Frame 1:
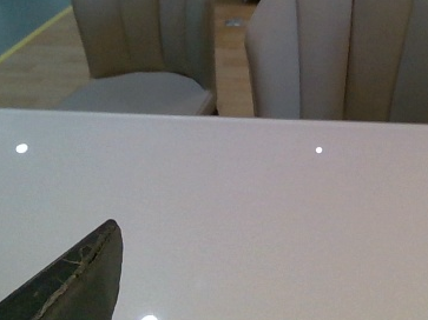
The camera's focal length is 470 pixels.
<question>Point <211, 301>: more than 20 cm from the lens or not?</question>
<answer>Yes</answer>
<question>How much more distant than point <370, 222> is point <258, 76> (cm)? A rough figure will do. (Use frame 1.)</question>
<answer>40</answer>
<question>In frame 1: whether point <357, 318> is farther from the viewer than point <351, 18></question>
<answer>No</answer>
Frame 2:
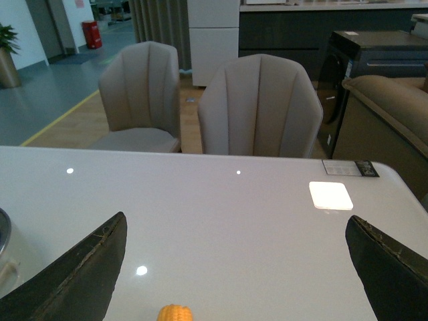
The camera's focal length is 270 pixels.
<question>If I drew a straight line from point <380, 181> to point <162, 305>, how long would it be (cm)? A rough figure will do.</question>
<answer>61</answer>
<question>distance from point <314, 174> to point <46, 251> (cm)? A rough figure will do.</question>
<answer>66</answer>
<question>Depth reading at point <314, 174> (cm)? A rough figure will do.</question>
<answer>73</answer>
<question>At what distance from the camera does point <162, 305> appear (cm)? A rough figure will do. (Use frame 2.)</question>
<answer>42</answer>
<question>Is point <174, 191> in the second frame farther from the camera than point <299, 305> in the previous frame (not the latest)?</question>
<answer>Yes</answer>
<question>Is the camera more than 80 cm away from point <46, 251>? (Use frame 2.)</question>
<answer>No</answer>
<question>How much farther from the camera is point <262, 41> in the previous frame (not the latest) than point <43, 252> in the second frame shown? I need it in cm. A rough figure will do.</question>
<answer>45</answer>
